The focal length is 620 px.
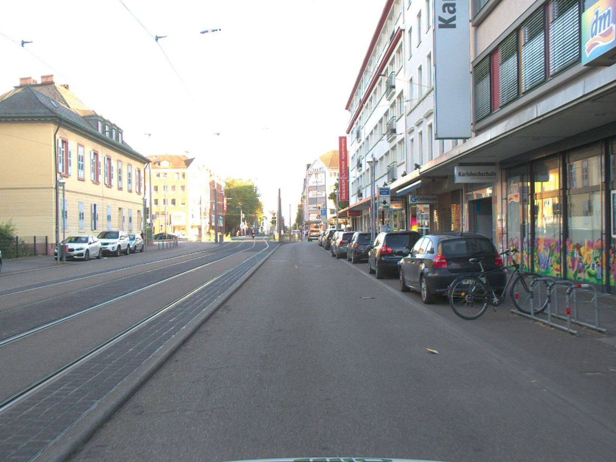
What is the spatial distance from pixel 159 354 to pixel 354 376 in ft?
7.72

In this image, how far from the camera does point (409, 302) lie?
13763 millimetres

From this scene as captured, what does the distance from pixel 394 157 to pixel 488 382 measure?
1487 inches

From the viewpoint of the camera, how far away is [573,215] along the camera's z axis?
18.3 metres

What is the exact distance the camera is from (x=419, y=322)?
10.7 metres

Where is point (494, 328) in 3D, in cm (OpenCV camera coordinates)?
(295, 147, 982)

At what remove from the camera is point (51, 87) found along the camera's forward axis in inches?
2271

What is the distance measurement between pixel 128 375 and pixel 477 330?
18.4ft

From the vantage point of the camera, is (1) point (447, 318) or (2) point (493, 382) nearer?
(2) point (493, 382)

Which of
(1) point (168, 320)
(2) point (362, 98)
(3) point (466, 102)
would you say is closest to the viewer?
(1) point (168, 320)

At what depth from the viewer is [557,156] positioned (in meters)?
15.8

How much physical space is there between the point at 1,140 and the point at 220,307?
3581 centimetres

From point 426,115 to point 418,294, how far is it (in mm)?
17285

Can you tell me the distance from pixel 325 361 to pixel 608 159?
8940 millimetres

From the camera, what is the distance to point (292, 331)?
31.5 ft

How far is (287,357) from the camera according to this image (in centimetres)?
764

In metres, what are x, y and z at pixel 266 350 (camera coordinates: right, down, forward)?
(-0.53, 1.48, 8.04)

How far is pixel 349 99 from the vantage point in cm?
7042

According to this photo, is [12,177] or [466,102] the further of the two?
[12,177]

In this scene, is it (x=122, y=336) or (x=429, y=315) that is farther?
(x=429, y=315)

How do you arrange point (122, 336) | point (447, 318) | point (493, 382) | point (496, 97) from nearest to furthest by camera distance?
point (493, 382) → point (122, 336) → point (447, 318) → point (496, 97)

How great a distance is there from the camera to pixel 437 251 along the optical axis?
12.9 metres

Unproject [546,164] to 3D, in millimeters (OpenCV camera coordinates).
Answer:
(6334, -1684, 16484)
